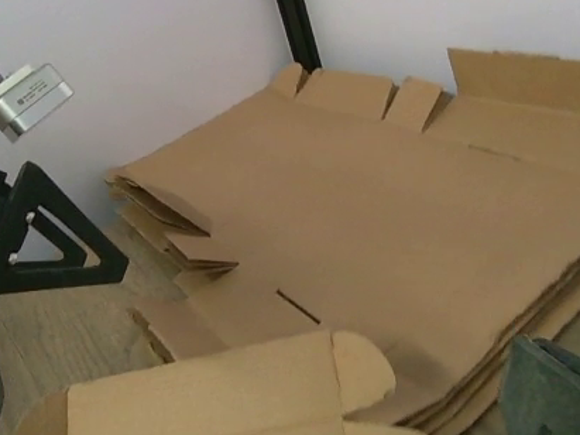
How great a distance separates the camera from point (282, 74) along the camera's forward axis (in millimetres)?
820

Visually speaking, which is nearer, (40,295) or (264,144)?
(40,295)

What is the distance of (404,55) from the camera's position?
27.32 inches

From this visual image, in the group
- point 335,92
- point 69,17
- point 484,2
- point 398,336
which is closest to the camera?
point 398,336

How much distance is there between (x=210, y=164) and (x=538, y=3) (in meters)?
0.40

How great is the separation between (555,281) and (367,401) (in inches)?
6.46

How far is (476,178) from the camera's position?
530 millimetres

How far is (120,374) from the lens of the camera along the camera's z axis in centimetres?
35.4

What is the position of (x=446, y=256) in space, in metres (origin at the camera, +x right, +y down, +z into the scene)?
(0.125, 0.030, 0.458)

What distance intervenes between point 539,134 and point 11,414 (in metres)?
0.54

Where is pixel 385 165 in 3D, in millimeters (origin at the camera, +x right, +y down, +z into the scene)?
(100, -55, 588)

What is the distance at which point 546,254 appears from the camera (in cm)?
41.6

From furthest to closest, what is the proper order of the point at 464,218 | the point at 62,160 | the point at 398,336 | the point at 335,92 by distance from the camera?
1. the point at 335,92
2. the point at 62,160
3. the point at 464,218
4. the point at 398,336

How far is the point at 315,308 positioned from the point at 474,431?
5.79 inches

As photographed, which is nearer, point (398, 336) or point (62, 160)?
point (398, 336)

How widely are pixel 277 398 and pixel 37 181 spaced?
0.18 metres

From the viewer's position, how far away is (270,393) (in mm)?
333

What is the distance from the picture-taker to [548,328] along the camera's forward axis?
383 millimetres

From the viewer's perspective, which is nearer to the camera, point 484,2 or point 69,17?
point 484,2

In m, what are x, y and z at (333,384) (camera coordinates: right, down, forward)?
(0.024, 0.096, 0.330)

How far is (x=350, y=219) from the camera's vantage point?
0.53m

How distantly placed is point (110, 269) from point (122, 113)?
1.530 ft

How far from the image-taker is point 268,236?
547 mm
